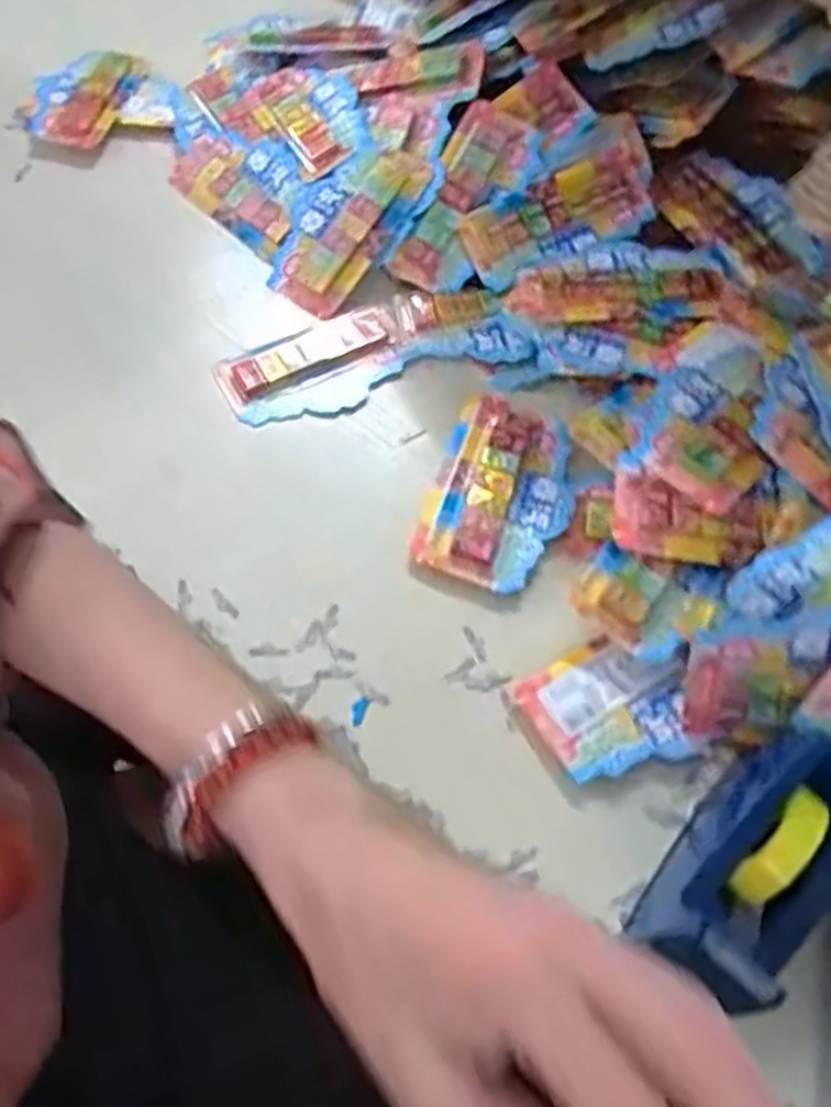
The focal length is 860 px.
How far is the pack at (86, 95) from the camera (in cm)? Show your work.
Opposite edges: (21, 125), (169, 83)
Physical size ≈ 14.1 cm
Apparent size = √((169 − 21)² + (125 − 83)²) = 154 px
Distance = focal length × physical size / apparent size = 860 × 14.1 / 154 = 78.7 cm
